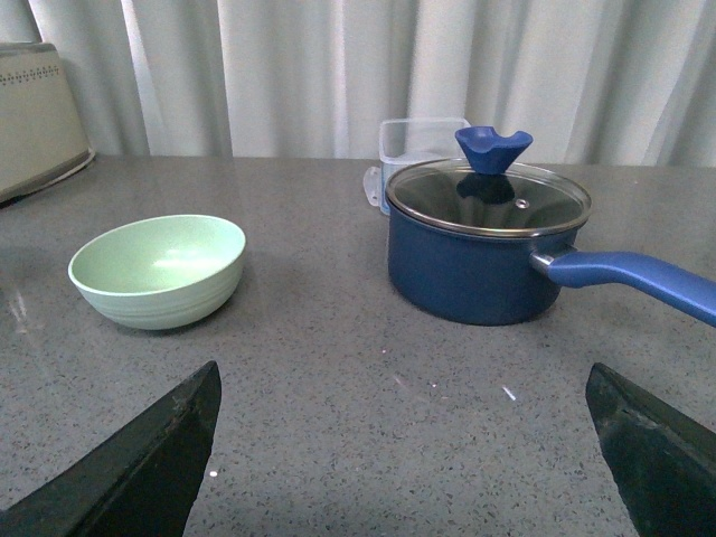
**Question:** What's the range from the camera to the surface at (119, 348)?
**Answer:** Approx. 0.344 metres

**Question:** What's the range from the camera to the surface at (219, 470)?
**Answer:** Approx. 0.254 metres

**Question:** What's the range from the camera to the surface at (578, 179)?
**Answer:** Approx. 0.694 metres

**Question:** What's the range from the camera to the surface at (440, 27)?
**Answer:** Approx. 0.648 metres

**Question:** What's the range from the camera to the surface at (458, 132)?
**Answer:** Approx. 0.375 metres

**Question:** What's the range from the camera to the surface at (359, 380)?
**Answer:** Approx. 0.316 metres

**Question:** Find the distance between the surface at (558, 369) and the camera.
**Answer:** Approx. 0.326 metres

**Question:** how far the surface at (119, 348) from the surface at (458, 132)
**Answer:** Approx. 0.324 metres

